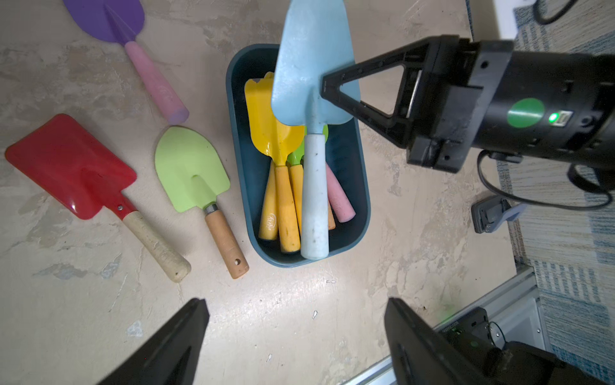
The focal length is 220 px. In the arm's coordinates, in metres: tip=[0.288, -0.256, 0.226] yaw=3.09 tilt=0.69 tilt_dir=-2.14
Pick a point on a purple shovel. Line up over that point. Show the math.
Purple shovel: at (112, 20)
Going straight down, the gripper lands at: (242, 248)
Gap right in the image ≈ -0.151 m
Gap up in the image ≈ 0.246 m
Image right, in the arm's axes = (cos(yaw), sin(yaw)) = (cos(3.09), sin(3.09)) = (-0.999, 0.052)
Image up, in the arm's axes = (-sin(yaw), cos(yaw)) = (-0.052, -0.999)
Move = gap right * image right + gap up * image up = -0.151 * (-0.999, 0.052) + 0.246 * (-0.052, -0.999) = (0.138, -0.254) m
Target = tip + move = (0.288, -0.256) + (0.138, -0.254) = (0.426, -0.510) m
Length of the move = sqrt(0.138^2 + (-0.254)^2) = 0.289 m
Lined up before moving (within 0.02 m)? 0.289 >= 0.02, so no
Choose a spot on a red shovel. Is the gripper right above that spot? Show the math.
Red shovel: at (61, 157)
Going straight down, the gripper lands at: (242, 248)
Gap right in the image ≈ -0.180 m
Gap up in the image ≈ 0.093 m
Image right, in the arm's axes = (cos(yaw), sin(yaw)) = (cos(3.09), sin(3.09)) = (-0.999, 0.052)
Image up, in the arm's axes = (-sin(yaw), cos(yaw)) = (-0.052, -0.999)
Move = gap right * image right + gap up * image up = -0.180 * (-0.999, 0.052) + 0.093 * (-0.052, -0.999) = (0.175, -0.102) m
Target = tip + move = (0.288, -0.256) + (0.175, -0.102) = (0.463, -0.358) m
Length of the move = sqrt(0.175^2 + (-0.102)^2) = 0.203 m
Lined up (within 0.02 m)? 0.203 >= 0.02, so no
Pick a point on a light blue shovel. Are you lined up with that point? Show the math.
Light blue shovel: at (317, 43)
Going straight down, the gripper lands at: (242, 248)
Gap right in the image ≈ 0.031 m
Gap up in the image ≈ 0.155 m
Image right, in the arm's axes = (cos(yaw), sin(yaw)) = (cos(3.09), sin(3.09)) = (-0.999, 0.052)
Image up, in the arm's axes = (-sin(yaw), cos(yaw)) = (-0.052, -0.999)
Move = gap right * image right + gap up * image up = 0.031 * (-0.999, 0.052) + 0.155 * (-0.052, -0.999) = (-0.039, -0.153) m
Target = tip + move = (0.288, -0.256) + (-0.039, -0.153) = (0.249, -0.409) m
Length of the move = sqrt((-0.039)^2 + (-0.153)^2) = 0.158 m
Lined up (within 0.02 m)? 0.158 >= 0.02, so no
